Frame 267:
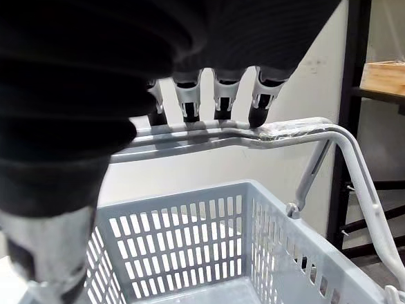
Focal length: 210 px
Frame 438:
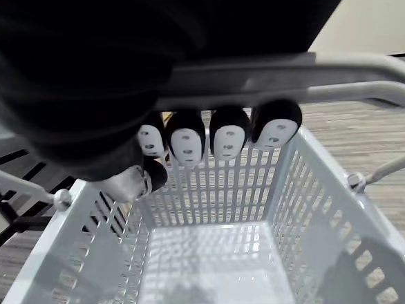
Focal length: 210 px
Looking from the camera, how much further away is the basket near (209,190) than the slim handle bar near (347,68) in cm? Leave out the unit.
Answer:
27.3
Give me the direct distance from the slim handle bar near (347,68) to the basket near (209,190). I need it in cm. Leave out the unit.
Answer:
28.9
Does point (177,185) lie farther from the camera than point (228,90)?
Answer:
yes
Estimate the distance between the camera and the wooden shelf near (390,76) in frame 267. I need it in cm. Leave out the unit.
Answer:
55.5
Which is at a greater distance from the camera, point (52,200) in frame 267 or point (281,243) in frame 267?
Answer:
point (281,243) in frame 267
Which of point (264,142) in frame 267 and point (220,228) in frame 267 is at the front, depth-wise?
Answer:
point (264,142) in frame 267
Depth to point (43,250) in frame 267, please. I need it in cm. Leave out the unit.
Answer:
6.5
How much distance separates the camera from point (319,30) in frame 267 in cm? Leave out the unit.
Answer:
7.1
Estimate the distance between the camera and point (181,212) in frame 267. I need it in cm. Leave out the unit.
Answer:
30.7
